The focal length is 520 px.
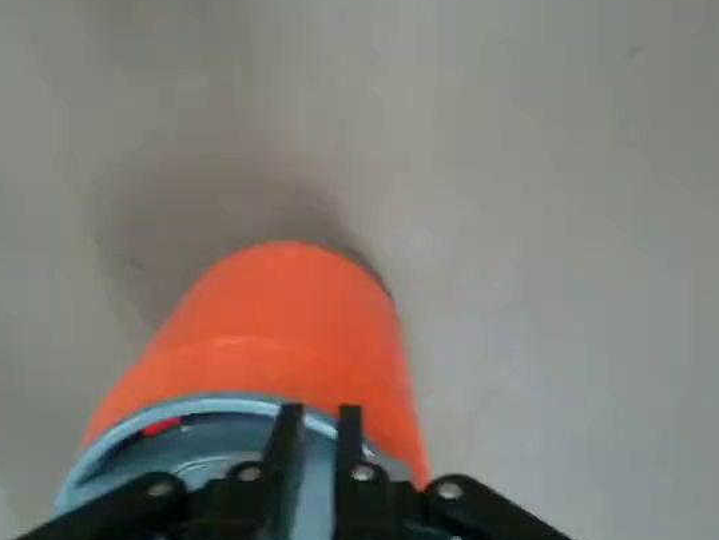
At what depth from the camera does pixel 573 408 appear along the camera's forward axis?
459 millimetres

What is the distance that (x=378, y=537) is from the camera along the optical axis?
3.22 inches

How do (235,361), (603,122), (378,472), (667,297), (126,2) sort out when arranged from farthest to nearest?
(667,297)
(603,122)
(126,2)
(235,361)
(378,472)

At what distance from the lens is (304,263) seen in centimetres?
32.7

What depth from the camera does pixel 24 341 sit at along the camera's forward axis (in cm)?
42.6

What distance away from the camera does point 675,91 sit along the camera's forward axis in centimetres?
37.7

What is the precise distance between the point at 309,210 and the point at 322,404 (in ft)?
0.76

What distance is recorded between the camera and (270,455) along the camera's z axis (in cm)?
12.0

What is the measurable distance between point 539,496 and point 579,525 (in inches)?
2.18

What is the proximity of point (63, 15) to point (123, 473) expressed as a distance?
1.063ft

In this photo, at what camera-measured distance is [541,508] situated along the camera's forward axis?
0.49 metres

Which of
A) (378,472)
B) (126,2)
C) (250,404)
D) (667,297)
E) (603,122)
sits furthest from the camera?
(667,297)

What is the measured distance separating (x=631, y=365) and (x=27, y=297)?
508mm

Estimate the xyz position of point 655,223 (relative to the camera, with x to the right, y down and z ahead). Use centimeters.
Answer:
(23.3, -3.6, 40.9)

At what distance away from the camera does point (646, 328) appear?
437 mm

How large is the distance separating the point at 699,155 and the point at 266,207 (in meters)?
0.33

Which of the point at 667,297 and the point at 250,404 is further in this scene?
the point at 667,297

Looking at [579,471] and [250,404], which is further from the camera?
[579,471]

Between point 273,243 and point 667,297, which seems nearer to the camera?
point 273,243

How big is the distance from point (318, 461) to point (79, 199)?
0.32 meters

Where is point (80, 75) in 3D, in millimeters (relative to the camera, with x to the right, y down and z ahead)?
(-200, -139, 364)

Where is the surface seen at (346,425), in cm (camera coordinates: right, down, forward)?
(-0.3, 4.1, 13.6)

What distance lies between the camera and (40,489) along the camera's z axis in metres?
0.47
